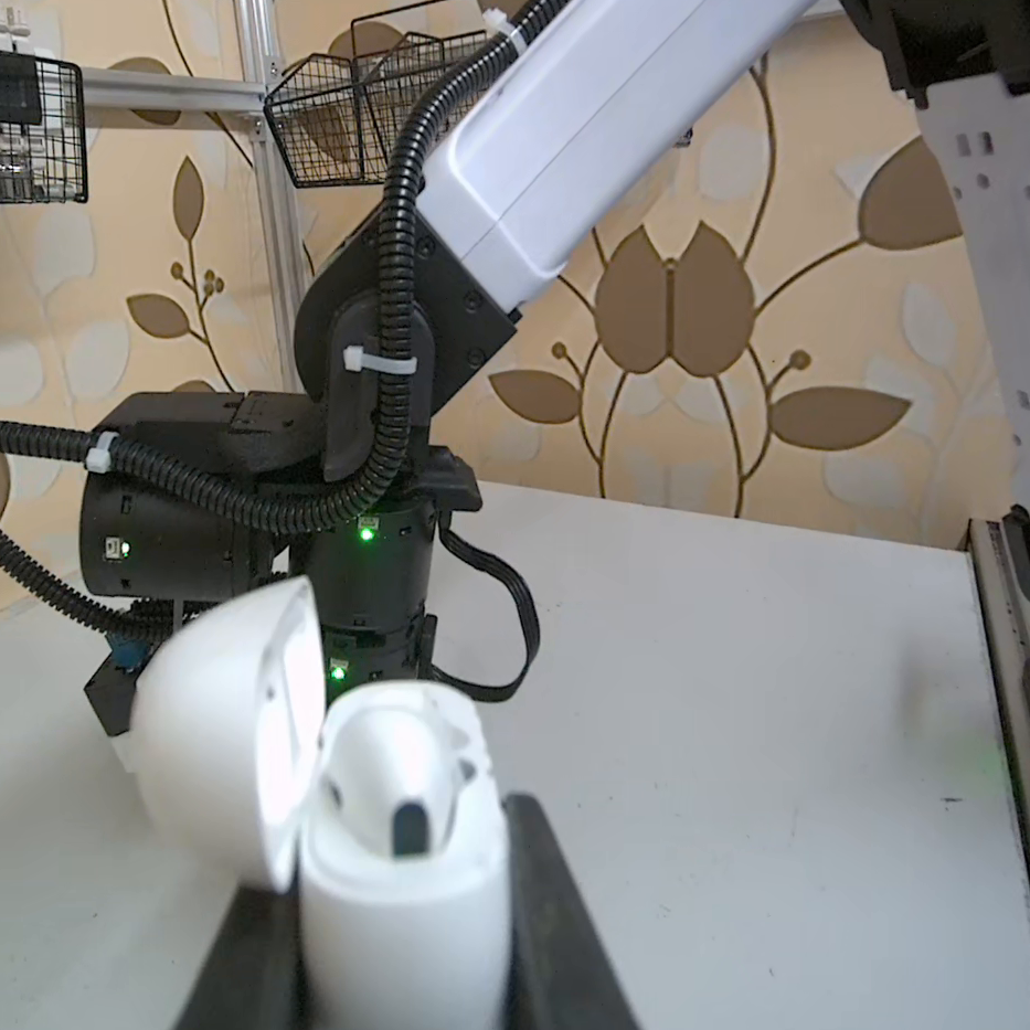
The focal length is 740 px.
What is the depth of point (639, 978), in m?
0.298
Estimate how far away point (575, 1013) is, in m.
0.062
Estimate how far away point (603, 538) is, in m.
0.647
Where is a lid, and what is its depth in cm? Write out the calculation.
Position in the image: (231, 687)
Opposite edges: (133, 711), (318, 739)
Apparent size = sqrt((318 - 133)**2 + (739 - 711)**2) = 187 px
Actual size ~ 2.0 cm
Distance from the camera = focal length * actual size / apparent size = 740 * 2.0 / 187 = 7.9 cm
